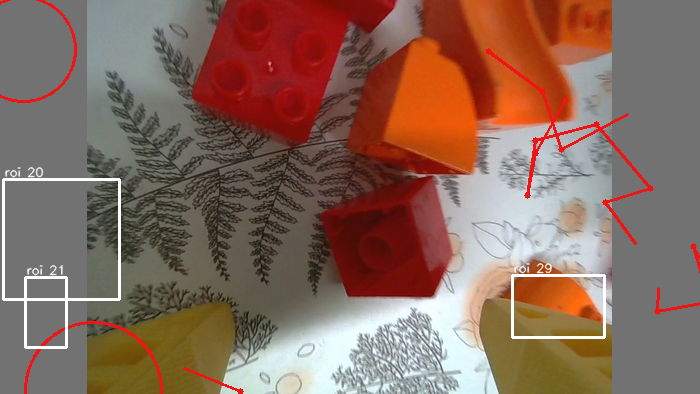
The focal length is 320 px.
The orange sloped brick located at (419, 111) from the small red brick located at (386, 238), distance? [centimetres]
3.9 centimeters
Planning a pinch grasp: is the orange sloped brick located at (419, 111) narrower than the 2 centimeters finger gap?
No
